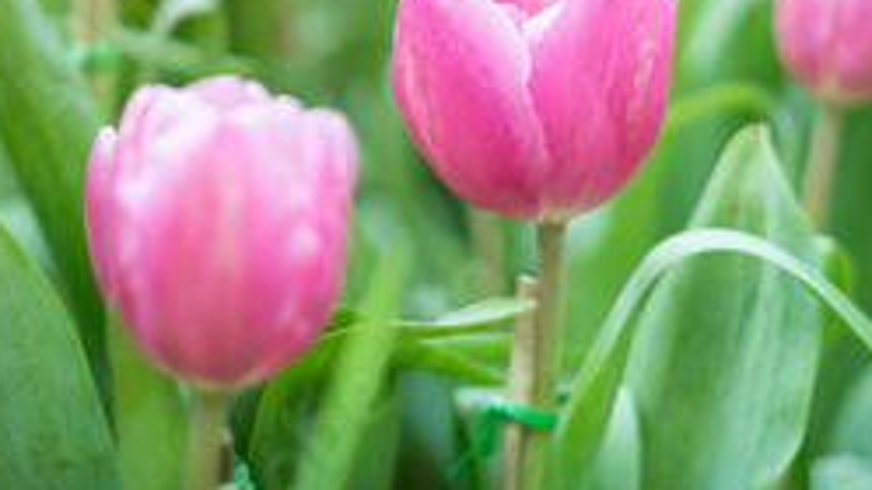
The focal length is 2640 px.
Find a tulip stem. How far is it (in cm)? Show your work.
Position in the image: (821, 166)
Opposite edges: (817, 232), (824, 103)
Size in the image = sqrt((824 - 817)**2 + (232 - 103)**2) = 129 px
Physical size ~ 3.1 cm
Distance from the camera = focal length * physical size / size in the image = 2640 * 3.1 / 129 = 63.4 cm
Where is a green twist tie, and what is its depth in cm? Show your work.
Position in the image: (495, 435)
Opposite edges: (446, 470), (551, 411)
Size in the image = sqrt((551 - 446)**2 + (470 - 411)**2) = 120 px
Physical size ~ 2.5 cm
Distance from the camera = focal length * physical size / size in the image = 2640 * 2.5 / 120 = 55.0 cm
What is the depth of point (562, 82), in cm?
50.3
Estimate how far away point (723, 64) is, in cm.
74.0
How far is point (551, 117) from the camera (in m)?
0.505
